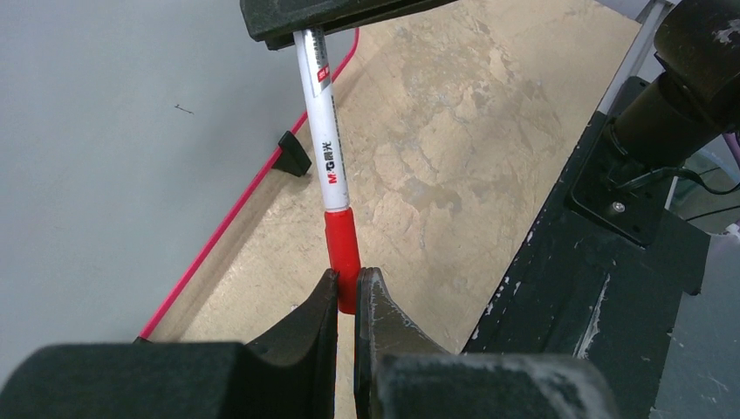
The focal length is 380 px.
- 3D distance between the point at (541, 158) and the point at (684, 106): 10 cm
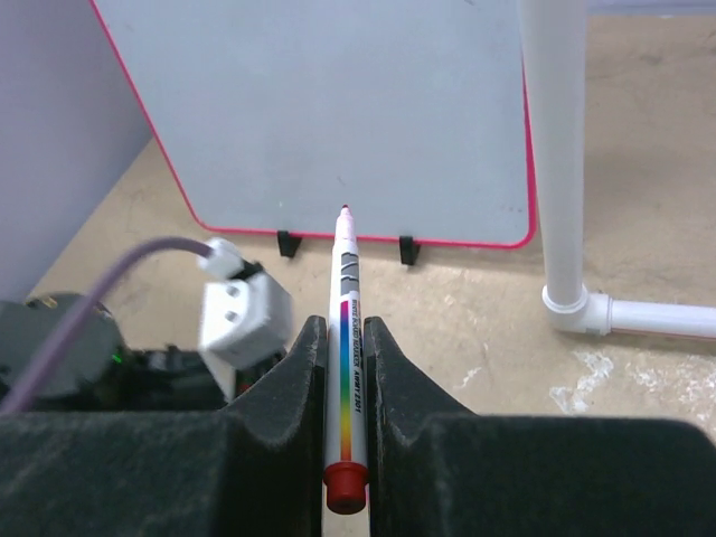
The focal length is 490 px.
- 3D distance between the point at (234, 263) and the point at (549, 238): 20 cm
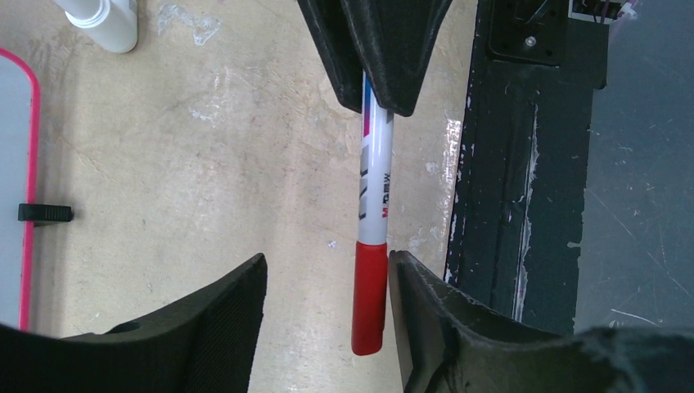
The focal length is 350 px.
- 3D distance between the point at (452, 156) and the point at (144, 246): 27 cm
